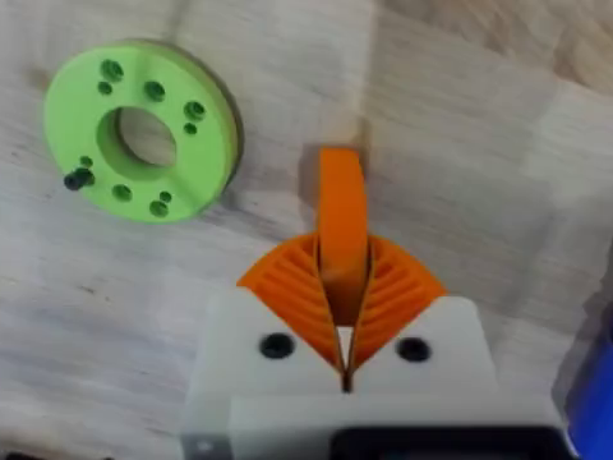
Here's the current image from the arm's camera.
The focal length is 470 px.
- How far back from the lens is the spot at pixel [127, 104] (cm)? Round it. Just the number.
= 22
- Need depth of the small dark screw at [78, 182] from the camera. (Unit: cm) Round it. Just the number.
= 23
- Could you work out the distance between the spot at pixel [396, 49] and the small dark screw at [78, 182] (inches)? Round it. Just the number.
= 6
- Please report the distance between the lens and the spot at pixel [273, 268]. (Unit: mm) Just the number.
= 176
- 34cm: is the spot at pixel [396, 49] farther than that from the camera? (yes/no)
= No
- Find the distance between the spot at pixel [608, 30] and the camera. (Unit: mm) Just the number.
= 200
